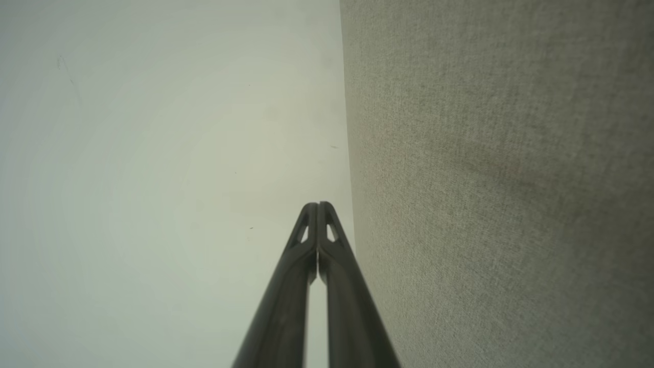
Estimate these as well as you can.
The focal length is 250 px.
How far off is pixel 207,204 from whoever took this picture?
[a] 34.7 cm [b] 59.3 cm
b
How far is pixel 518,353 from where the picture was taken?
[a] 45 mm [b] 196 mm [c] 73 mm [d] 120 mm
d
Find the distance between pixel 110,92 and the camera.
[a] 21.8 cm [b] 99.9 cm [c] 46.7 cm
c
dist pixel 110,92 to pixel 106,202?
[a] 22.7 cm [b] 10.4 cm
a
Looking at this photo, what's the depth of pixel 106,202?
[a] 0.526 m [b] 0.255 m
a
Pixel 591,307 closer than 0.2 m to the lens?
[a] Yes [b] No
a
